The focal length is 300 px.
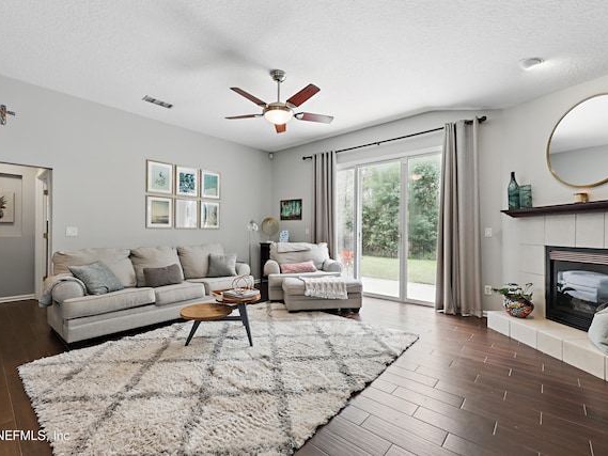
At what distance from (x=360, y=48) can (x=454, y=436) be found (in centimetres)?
308

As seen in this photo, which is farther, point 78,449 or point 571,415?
point 571,415

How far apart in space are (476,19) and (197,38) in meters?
2.33

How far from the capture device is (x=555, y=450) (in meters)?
1.62

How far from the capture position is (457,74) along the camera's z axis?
3.27 m

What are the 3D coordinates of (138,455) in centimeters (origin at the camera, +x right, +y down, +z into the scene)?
(-84, 114, 148)

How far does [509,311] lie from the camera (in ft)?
11.6

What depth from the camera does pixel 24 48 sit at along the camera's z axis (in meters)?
2.79

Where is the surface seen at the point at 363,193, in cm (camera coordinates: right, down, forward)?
(107, -62, 539)

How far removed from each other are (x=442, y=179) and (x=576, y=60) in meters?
1.78

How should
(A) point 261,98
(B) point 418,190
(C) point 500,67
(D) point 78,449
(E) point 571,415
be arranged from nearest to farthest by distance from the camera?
1. (D) point 78,449
2. (E) point 571,415
3. (C) point 500,67
4. (A) point 261,98
5. (B) point 418,190

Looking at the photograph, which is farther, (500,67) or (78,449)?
(500,67)

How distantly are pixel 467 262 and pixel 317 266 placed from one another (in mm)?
2206

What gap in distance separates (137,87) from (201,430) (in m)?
3.76

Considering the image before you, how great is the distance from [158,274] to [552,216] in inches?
189

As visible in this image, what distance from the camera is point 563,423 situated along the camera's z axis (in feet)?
6.08

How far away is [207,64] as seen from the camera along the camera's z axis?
308 cm

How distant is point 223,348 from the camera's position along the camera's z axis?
2.82 meters

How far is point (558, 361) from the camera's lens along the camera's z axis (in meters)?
2.76

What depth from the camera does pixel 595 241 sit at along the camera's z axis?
308cm

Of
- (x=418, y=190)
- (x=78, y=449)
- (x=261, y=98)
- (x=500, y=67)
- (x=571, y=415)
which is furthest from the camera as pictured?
(x=418, y=190)

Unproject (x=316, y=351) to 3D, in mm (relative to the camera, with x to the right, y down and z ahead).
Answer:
(115, 1153, 2783)

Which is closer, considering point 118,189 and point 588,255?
point 588,255
